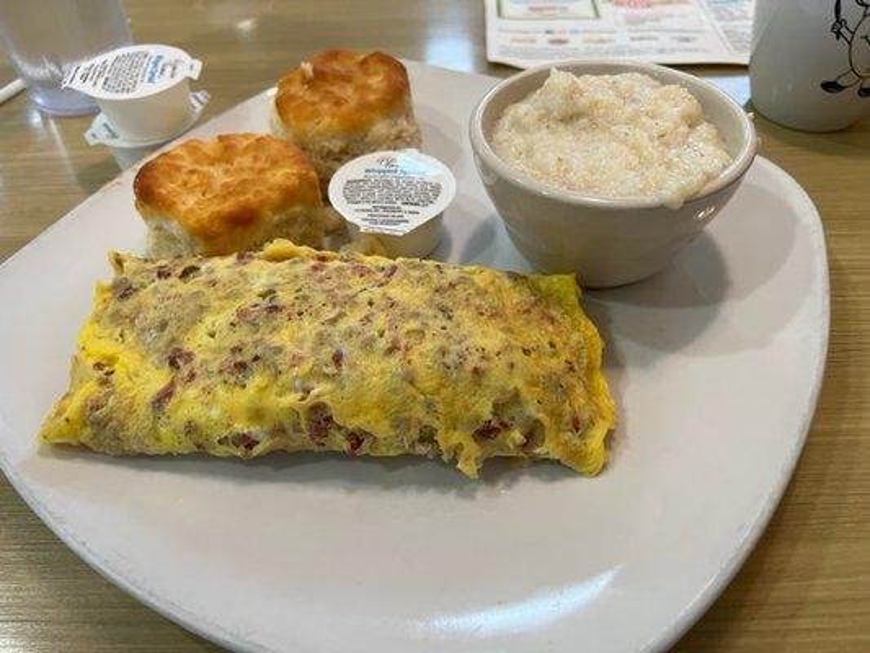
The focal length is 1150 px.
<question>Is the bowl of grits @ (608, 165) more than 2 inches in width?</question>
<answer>yes</answer>
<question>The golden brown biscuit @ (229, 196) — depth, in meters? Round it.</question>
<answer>0.45 meters</answer>
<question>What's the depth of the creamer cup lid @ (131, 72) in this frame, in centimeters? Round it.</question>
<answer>53 centimeters</answer>
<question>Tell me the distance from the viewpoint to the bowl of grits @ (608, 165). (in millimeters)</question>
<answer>410 millimeters</answer>
